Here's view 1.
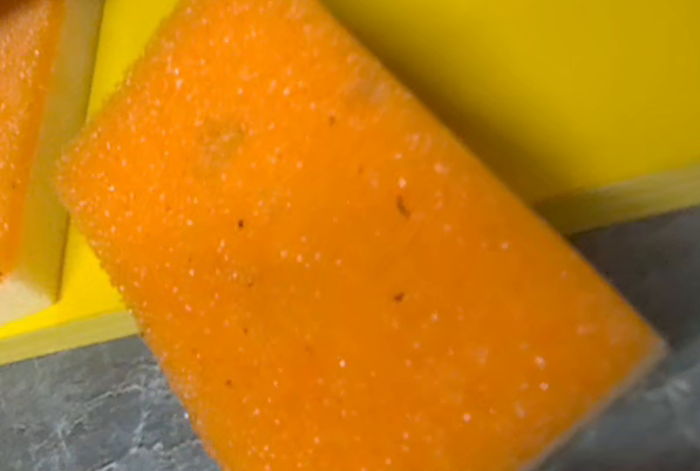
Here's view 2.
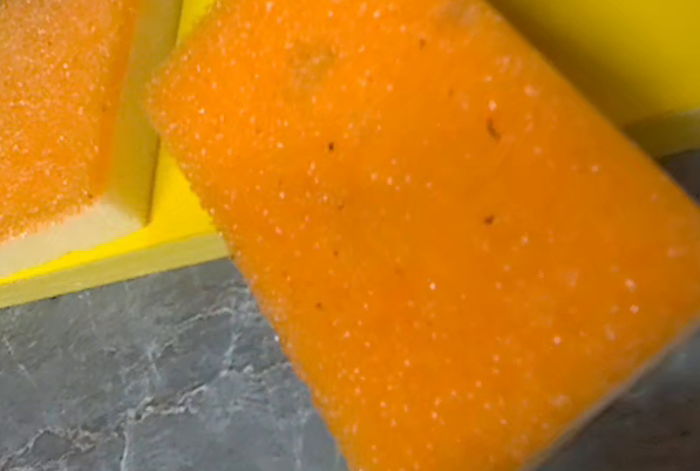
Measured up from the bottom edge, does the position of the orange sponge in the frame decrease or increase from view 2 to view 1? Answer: decrease
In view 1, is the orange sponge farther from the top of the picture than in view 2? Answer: yes
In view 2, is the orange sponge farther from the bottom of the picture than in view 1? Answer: yes
